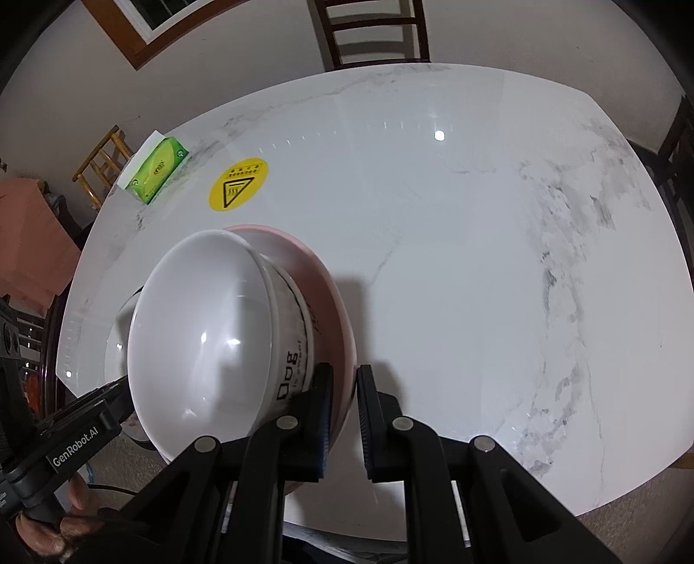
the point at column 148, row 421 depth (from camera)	10 centimeters.
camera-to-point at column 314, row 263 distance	13 centimeters.
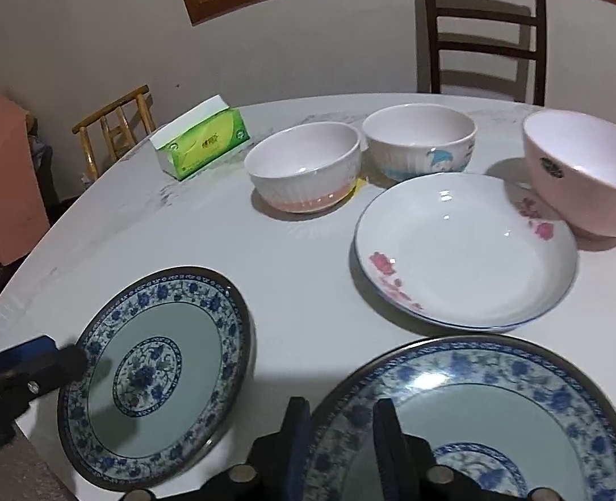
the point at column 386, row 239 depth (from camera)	28 centimeters.
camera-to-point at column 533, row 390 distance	16 centimeters.
